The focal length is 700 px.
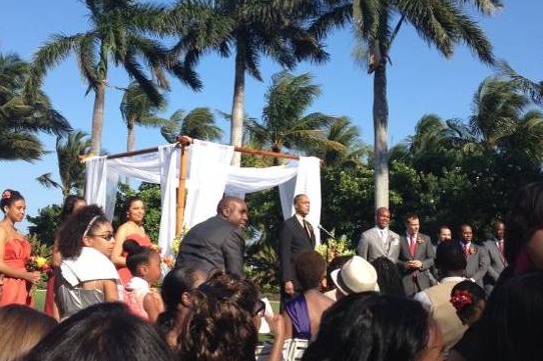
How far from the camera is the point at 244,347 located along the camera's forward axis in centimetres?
256

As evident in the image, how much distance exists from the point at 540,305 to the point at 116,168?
10.9 m

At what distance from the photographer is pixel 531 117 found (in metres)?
33.9

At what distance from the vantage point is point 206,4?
25.2 meters

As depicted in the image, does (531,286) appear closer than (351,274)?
Yes

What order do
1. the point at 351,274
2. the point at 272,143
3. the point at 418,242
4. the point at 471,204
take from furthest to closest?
the point at 272,143 > the point at 471,204 > the point at 418,242 > the point at 351,274

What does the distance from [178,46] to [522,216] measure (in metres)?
23.4

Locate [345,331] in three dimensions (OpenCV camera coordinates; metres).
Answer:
(0.21, 0.43, 2.01)

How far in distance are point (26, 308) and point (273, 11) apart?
2378 cm

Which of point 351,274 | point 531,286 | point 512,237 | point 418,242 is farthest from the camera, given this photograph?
point 418,242

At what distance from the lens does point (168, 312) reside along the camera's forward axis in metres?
3.79

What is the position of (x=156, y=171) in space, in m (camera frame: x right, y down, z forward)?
(-1.92, -0.15, 11.65)

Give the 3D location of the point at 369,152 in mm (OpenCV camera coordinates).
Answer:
(6468, -1857, 46312)

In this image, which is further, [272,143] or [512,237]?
[272,143]

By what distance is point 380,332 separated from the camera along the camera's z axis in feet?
6.42

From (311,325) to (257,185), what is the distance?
7.62 m

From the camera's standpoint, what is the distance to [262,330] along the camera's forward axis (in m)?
5.97

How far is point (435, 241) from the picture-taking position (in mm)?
23341

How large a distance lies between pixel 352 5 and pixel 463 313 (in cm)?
1979

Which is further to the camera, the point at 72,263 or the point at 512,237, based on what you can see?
the point at 72,263

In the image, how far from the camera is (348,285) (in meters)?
4.50

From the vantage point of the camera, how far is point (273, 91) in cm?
3676

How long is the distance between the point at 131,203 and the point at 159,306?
2540 mm
